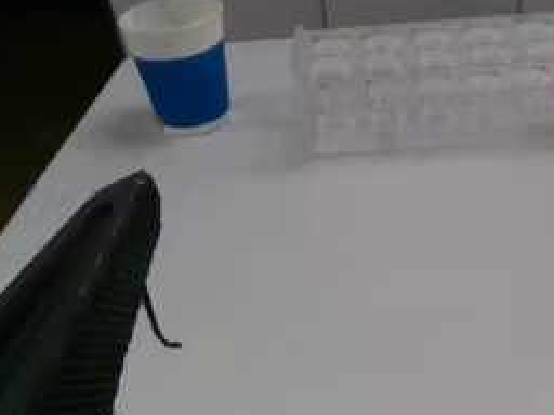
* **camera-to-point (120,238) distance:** 10.6 cm
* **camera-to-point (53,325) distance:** 8.9 cm
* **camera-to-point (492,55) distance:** 46.9 cm
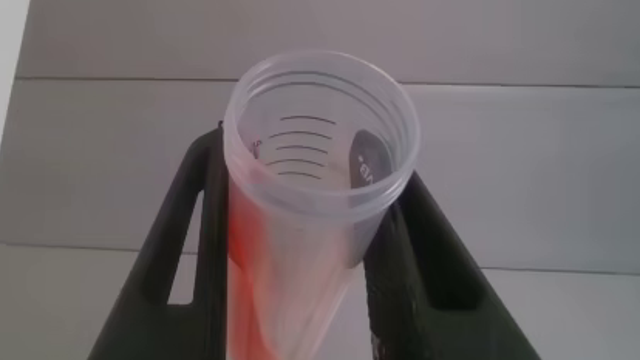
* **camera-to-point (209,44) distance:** 110.6 cm
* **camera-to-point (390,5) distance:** 113.1 cm
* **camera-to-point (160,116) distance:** 107.5 cm
